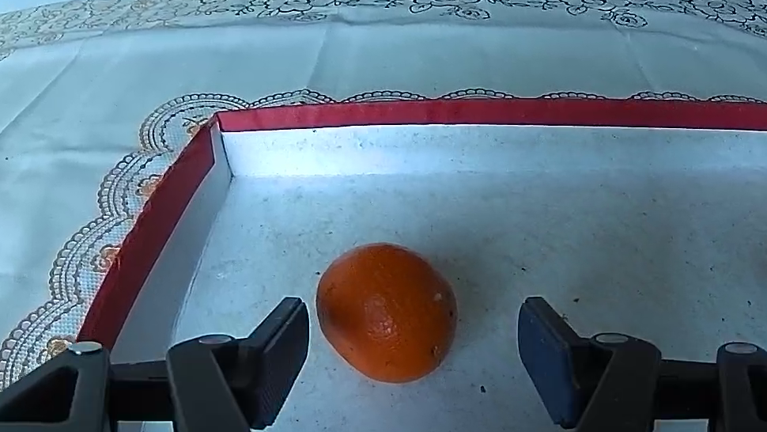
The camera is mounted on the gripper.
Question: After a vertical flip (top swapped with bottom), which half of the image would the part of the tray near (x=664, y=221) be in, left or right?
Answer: right

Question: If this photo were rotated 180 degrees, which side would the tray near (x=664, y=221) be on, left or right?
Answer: left

